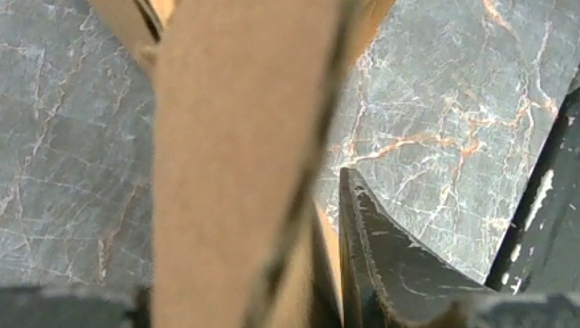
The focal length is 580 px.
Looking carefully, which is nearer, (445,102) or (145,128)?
(145,128)

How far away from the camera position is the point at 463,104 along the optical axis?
0.340m

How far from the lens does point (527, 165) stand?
1.108 feet

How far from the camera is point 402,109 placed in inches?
12.89

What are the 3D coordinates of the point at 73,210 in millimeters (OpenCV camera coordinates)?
(-96, 20, 264)

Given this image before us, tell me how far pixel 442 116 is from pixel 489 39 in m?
0.073

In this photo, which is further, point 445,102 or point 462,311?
point 445,102

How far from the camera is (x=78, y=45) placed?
0.946 ft

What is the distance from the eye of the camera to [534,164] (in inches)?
13.36

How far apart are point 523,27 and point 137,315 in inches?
15.41

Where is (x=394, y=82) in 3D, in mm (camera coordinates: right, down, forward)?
(62, -48, 331)

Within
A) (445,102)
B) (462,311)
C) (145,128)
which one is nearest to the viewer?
(462,311)

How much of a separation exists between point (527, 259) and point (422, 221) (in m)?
0.066

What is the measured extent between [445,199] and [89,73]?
0.649 ft

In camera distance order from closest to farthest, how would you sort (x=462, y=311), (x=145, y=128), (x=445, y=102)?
(x=462, y=311), (x=145, y=128), (x=445, y=102)

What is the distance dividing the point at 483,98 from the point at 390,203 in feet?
0.322

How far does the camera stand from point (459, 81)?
34.5cm

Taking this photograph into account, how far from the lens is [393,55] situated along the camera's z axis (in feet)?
1.108

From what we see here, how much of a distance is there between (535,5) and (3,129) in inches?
13.28

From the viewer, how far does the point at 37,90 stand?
276mm

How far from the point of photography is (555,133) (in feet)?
1.166

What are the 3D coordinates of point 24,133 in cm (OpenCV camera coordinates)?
(-12.1, -1.5, 26.9)
